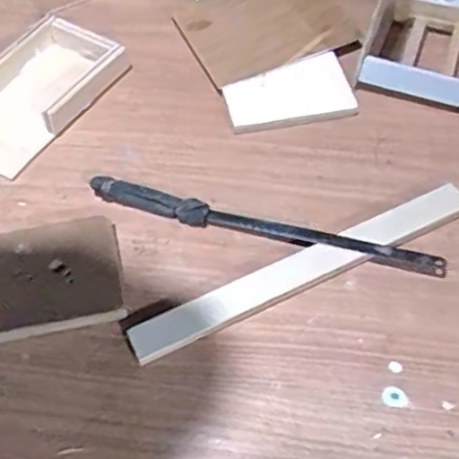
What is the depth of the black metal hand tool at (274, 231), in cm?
55.1
